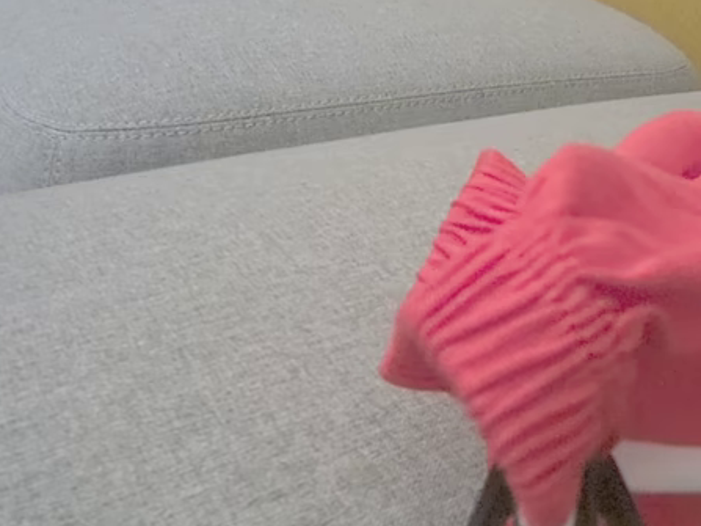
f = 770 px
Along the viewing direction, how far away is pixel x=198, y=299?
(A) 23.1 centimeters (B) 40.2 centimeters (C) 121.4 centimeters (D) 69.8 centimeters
A
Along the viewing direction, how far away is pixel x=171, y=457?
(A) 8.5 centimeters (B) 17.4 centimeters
B
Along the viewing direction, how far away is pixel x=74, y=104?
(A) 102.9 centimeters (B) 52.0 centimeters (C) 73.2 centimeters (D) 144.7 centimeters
B
